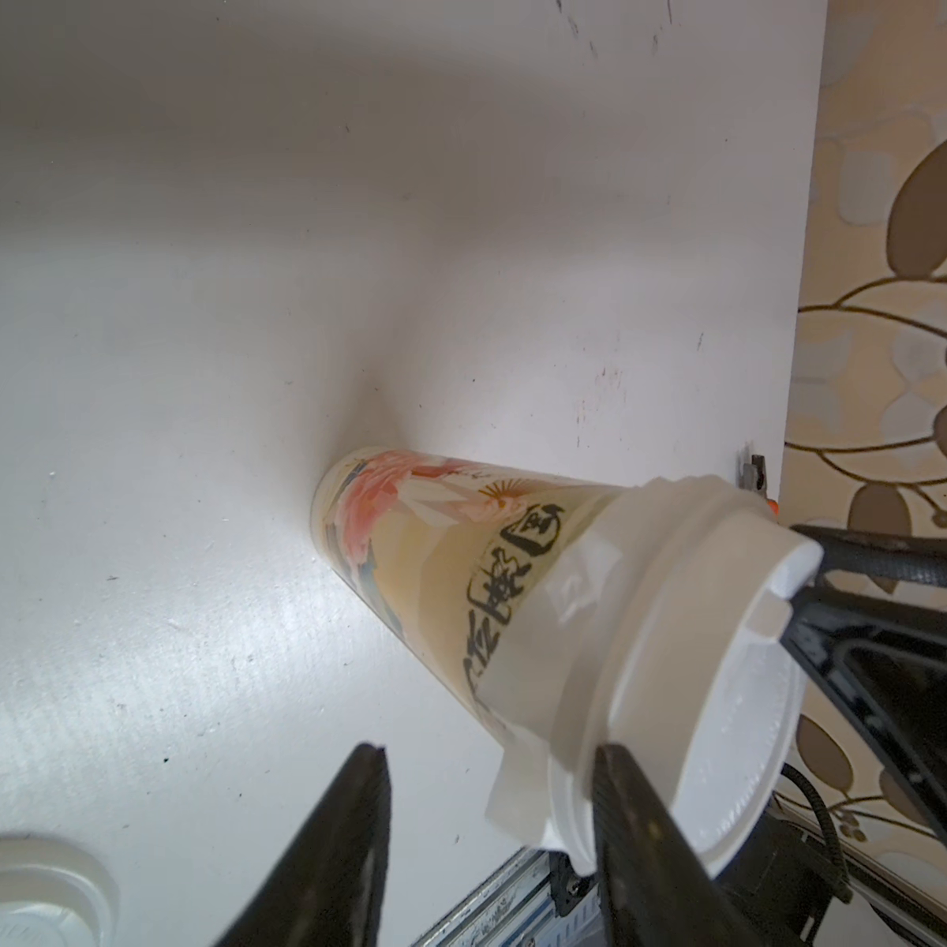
**Does the TCP fall short of the leak-proof paper seen at column 566, row 593 after 0.01 meters along its heading? Yes or no?**
yes

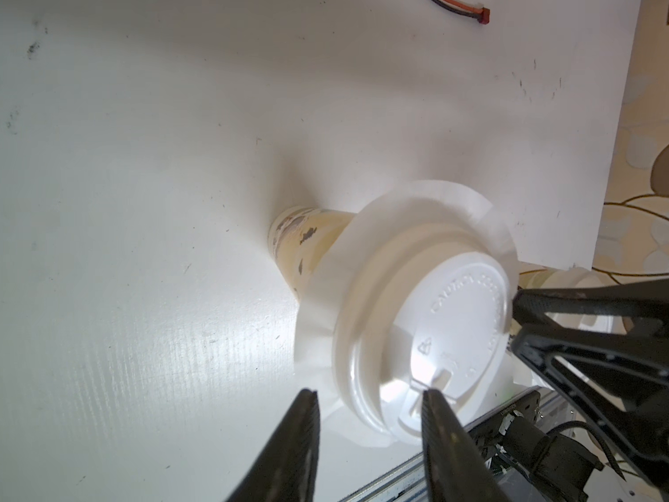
**Does the TCP fall short of the lid seen at column 453, row 330 after 0.041 meters along its heading? Yes or no?**
no

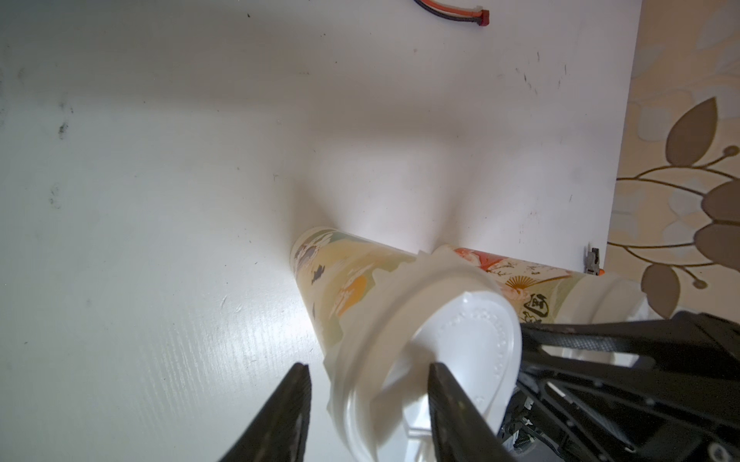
**Does the TCP fall short of the green-beige cup seen at column 532, row 288 after 0.08 meters along its heading? Yes or no?**
yes

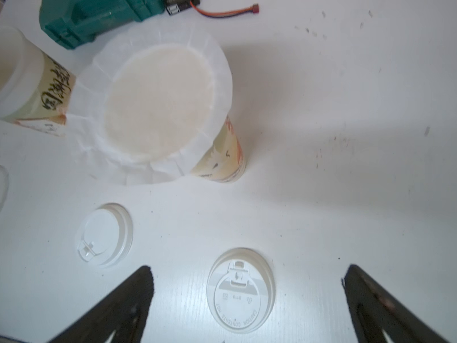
**Does the TCP fall short of the leak-proof paper seen at column 159, row 101 after 0.1 meters along its heading? Yes or no?**
no

